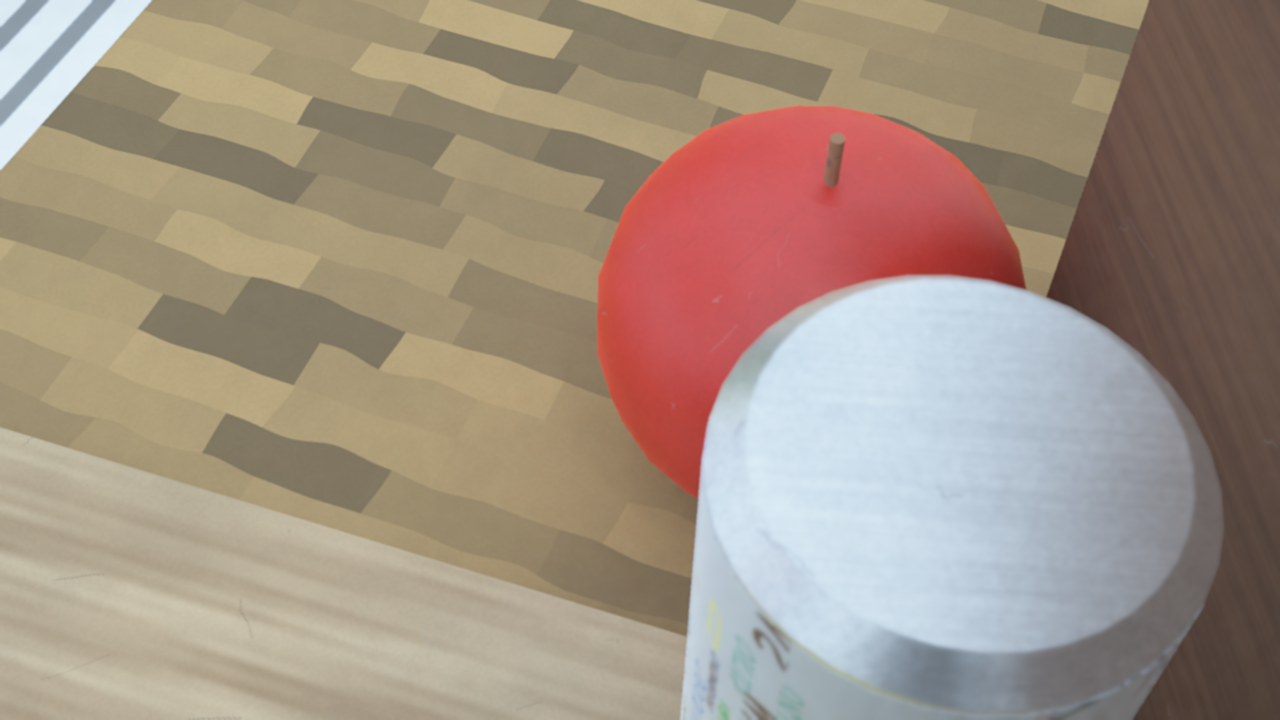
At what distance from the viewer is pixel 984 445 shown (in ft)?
0.520

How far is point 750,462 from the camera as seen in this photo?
0.514 feet

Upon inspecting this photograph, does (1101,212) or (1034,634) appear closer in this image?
(1034,634)

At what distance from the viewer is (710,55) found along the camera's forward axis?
0.392 metres

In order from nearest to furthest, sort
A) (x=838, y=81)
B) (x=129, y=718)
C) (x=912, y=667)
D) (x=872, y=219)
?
1. (x=912, y=667)
2. (x=872, y=219)
3. (x=129, y=718)
4. (x=838, y=81)

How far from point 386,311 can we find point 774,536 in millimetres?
203

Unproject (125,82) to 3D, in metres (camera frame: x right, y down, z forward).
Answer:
(-0.126, -0.068, 0.383)

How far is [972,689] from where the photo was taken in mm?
145

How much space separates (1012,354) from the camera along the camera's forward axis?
16.5cm

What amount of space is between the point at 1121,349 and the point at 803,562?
0.044 m

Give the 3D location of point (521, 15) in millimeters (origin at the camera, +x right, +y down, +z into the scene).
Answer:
(-30, -88, 400)

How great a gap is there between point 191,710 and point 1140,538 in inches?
7.47

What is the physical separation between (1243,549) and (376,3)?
0.262 metres

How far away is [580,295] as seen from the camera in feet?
1.130

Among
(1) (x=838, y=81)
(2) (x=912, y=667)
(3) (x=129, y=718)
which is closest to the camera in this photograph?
(2) (x=912, y=667)

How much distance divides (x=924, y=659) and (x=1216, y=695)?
0.378ft

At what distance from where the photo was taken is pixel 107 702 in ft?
0.931

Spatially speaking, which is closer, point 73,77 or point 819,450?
point 819,450

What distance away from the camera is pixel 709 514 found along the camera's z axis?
159 mm

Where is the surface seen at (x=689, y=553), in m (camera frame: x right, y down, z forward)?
(0.010, 0.038, 0.306)

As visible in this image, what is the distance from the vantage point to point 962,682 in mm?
145

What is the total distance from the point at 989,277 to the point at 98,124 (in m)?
0.221

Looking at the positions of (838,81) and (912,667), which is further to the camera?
(838,81)
